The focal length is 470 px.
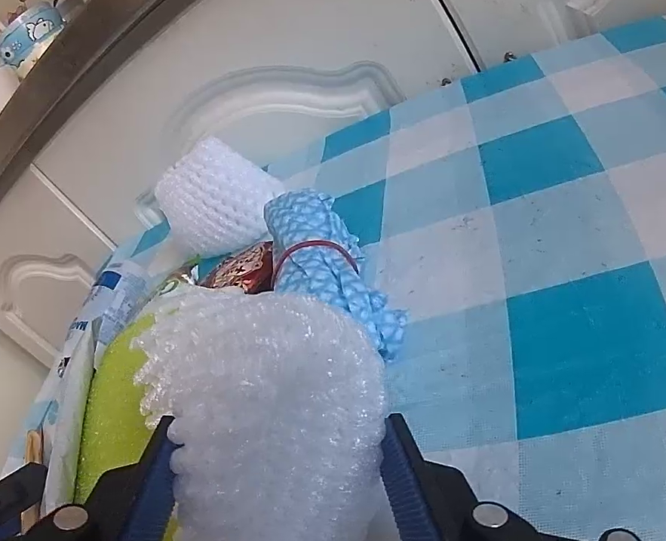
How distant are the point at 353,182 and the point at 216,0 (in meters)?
0.175

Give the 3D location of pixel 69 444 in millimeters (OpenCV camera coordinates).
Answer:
(-108, 71, 159)

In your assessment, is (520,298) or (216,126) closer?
(520,298)

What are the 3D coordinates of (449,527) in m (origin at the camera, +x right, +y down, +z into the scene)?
(0.022, 0.046, 0.074)

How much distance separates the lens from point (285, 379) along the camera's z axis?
0.109 m

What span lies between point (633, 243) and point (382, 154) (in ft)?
0.578

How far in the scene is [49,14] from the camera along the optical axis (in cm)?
49.6

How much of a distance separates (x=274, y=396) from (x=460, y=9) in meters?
0.296

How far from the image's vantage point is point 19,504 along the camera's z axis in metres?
0.160

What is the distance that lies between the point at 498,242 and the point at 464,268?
1.9 cm

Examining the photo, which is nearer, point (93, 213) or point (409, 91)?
point (409, 91)

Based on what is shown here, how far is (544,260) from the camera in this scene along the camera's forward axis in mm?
163

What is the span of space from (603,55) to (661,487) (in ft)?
0.848

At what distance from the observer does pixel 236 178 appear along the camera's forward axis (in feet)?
0.909

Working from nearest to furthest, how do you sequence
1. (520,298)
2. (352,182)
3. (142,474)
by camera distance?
1. (142,474)
2. (520,298)
3. (352,182)

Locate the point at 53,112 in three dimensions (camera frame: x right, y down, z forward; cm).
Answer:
(-25.1, -15.2, 35.5)

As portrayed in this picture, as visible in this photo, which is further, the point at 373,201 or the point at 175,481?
the point at 373,201

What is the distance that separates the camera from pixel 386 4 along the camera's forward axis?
288 millimetres

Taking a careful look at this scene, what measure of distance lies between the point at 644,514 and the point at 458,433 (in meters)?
0.064

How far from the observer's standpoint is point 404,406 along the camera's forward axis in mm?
152

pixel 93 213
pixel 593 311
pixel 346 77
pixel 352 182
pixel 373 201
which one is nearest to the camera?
pixel 593 311

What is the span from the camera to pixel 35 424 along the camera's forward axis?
304 millimetres

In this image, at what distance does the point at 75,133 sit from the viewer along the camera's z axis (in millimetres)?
385
